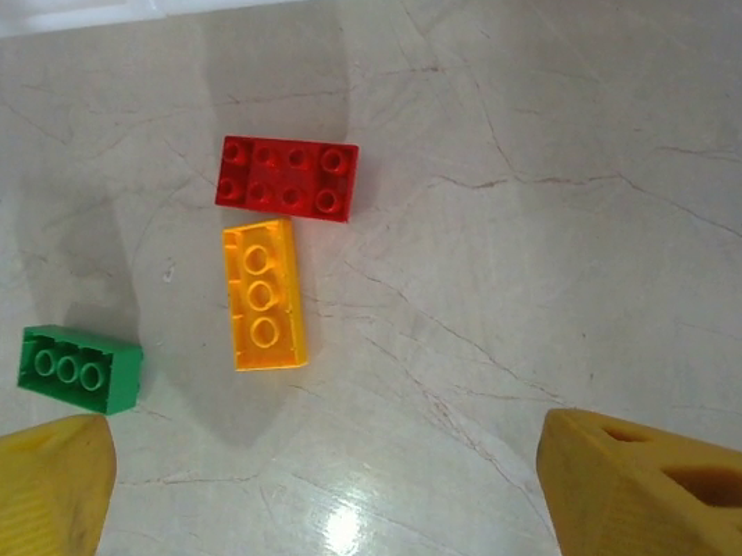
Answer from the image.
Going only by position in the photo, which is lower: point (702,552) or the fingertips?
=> point (702,552)
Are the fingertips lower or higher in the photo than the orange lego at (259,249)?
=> lower
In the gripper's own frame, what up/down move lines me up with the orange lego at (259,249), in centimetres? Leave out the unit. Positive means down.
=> 4.1
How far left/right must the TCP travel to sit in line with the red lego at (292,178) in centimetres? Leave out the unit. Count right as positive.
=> -1.2
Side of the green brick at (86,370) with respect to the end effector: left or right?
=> left
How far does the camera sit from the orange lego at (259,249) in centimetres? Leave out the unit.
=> 24.6
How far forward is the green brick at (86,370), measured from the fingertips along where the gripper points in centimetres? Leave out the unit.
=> 14.2
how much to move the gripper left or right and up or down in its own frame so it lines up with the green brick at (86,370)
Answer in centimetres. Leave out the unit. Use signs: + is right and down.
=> -11.5, 10.4
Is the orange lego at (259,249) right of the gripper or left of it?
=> left
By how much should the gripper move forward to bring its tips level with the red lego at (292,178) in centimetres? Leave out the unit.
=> 14.9
